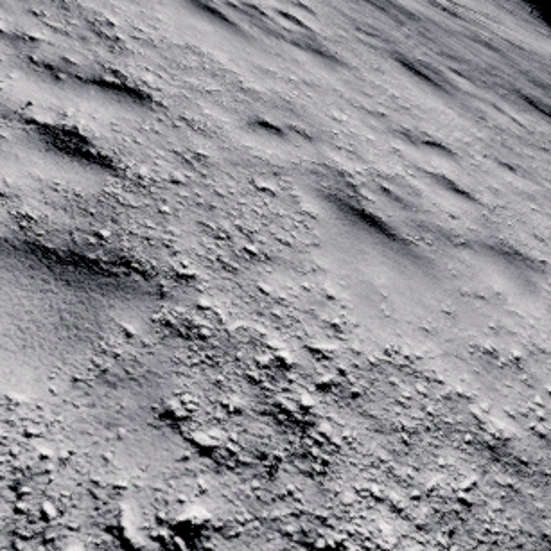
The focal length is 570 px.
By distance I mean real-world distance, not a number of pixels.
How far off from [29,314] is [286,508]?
1519 mm

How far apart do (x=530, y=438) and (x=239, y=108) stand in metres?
3.80

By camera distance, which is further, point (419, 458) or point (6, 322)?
point (419, 458)

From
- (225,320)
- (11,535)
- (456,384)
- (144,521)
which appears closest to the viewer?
(11,535)

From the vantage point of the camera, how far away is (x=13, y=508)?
7.99 feet

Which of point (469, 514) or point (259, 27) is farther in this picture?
point (259, 27)

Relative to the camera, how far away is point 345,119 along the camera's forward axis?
651 centimetres

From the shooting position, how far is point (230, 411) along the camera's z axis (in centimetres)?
309

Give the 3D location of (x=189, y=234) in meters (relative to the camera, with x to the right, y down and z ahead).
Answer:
(-0.54, -0.30, 3.91)

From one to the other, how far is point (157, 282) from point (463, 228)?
11.4 ft

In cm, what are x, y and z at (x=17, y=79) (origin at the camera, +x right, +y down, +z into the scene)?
(-188, -147, 434)

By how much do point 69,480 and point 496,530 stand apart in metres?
2.18

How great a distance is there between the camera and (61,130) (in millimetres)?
4138

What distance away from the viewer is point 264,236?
4.23m

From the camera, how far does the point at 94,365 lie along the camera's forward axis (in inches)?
117

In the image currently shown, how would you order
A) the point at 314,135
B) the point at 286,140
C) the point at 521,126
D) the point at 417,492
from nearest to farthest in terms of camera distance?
the point at 417,492 < the point at 286,140 < the point at 314,135 < the point at 521,126

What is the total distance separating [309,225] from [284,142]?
122 cm

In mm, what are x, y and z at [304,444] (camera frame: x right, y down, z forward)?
(172, 829, 3128)

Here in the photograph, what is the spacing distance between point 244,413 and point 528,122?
381 inches

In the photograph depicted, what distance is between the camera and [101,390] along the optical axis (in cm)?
290

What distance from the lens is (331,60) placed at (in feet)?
26.0

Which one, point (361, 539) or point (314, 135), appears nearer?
point (361, 539)

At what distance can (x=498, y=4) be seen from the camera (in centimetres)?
2057
